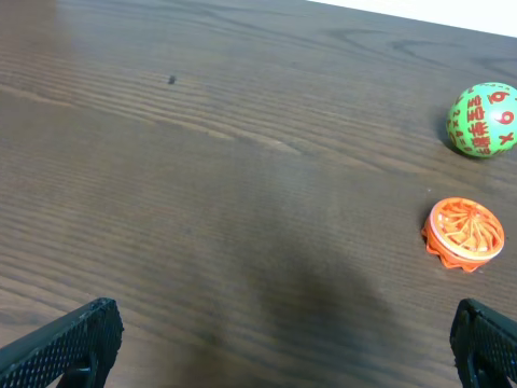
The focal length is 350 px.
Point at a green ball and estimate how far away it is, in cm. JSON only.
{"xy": [487, 122], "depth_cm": 28.8}
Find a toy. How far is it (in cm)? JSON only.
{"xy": [463, 232], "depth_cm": 24.2}
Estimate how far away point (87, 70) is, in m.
0.373
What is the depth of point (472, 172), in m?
0.319
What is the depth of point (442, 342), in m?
0.217
